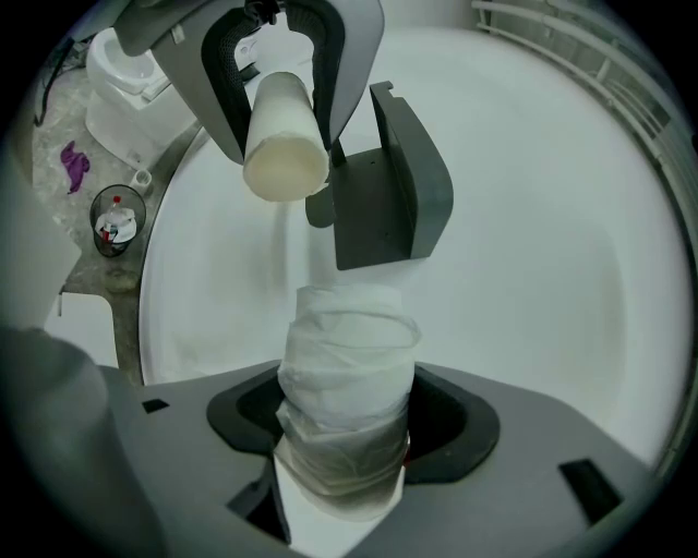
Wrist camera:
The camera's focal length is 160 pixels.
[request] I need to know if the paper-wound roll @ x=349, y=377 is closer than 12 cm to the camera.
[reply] yes
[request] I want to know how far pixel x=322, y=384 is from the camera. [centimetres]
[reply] 6.5 cm
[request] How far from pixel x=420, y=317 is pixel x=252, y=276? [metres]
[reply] 0.212 m
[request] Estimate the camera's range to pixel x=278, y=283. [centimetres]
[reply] 19.2 cm
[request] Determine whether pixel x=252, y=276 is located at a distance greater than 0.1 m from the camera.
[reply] yes
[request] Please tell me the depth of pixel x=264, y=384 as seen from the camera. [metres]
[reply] 0.065 m
